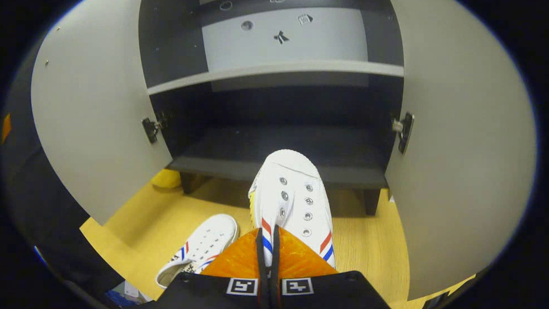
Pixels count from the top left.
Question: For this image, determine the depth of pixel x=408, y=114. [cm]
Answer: 17

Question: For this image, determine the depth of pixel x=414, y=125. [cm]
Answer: 16

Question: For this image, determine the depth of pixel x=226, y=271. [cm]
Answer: 7

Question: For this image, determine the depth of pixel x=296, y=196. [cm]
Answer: 16

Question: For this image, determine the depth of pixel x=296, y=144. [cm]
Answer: 40

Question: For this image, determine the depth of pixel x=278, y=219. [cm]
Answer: 14

